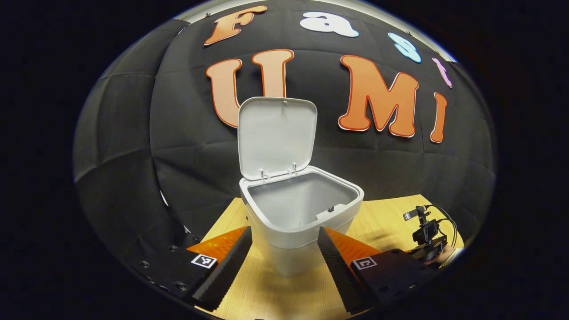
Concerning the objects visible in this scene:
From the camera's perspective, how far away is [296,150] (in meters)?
0.365

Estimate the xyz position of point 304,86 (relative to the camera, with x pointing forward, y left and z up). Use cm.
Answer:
(37.6, -5.8, 26.9)

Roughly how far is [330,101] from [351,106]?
0.073 metres

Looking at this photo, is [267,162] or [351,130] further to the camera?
[351,130]

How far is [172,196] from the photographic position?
493mm

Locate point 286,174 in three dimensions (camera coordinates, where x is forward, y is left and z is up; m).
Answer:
(0.370, -0.002, -0.032)

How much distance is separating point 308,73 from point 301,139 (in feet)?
0.822

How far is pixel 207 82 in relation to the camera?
376 millimetres

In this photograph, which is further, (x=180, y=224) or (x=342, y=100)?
(x=180, y=224)

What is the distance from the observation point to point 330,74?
349 millimetres

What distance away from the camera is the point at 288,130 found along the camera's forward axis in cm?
32.6

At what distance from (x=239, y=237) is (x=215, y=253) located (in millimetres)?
38

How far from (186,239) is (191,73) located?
915 mm

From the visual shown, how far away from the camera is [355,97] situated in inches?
14.66

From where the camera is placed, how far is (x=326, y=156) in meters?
0.490

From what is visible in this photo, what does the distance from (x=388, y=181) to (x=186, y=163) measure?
90.2cm

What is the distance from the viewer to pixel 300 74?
14.07 inches

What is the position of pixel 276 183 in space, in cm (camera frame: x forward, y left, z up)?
(35.5, 2.3, -5.7)

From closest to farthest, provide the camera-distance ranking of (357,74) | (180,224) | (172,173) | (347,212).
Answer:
(347,212) → (357,74) → (172,173) → (180,224)

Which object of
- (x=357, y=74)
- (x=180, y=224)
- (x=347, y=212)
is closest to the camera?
(x=347, y=212)

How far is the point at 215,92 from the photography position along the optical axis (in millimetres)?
394

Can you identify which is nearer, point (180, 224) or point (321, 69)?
point (321, 69)

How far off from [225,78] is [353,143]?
0.516m
